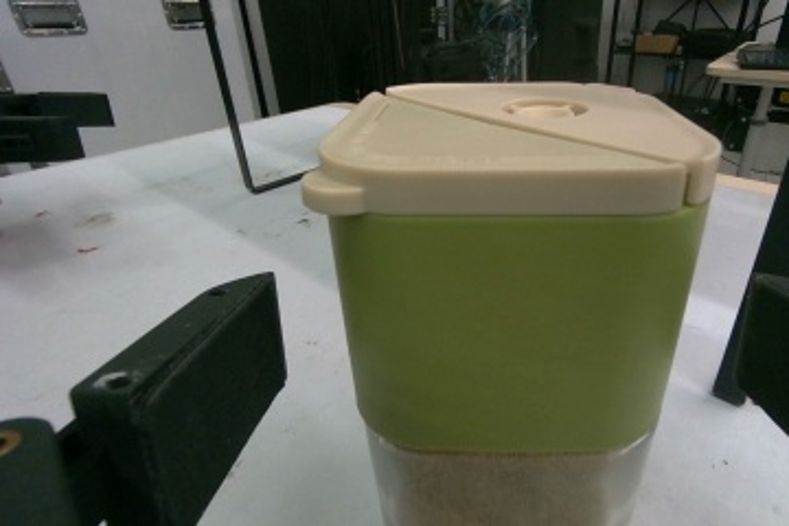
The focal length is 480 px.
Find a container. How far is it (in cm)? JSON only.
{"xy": [516, 296], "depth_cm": 6.8}
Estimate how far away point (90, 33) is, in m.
1.45
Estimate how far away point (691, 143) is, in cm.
6.8
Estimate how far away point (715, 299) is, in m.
0.25
